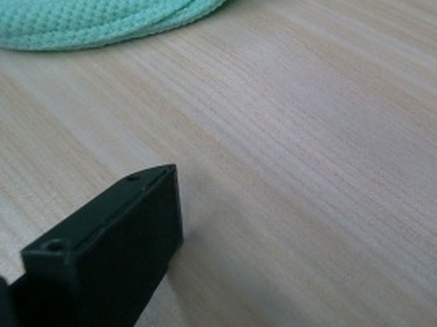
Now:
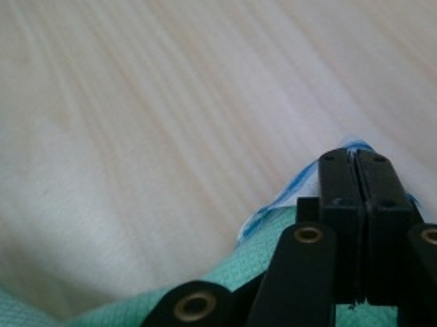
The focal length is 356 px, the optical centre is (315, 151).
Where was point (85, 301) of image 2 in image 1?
out of view
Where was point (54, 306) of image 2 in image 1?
out of view
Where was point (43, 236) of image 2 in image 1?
out of view
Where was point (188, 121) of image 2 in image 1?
out of view
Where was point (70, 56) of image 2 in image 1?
out of view
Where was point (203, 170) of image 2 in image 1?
out of view
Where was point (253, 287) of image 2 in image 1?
on the gripper
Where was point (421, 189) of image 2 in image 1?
out of view
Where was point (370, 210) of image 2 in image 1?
on the gripper
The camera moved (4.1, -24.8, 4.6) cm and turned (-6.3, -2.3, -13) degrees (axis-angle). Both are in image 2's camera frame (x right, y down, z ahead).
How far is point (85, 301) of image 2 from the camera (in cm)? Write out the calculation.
Same point in image 1: out of view, so can't triangulate
Depth ≈ 12.7 cm
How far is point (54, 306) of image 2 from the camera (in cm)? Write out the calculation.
Same point in image 1: out of view, so can't triangulate
Depth ≈ 12.6 cm
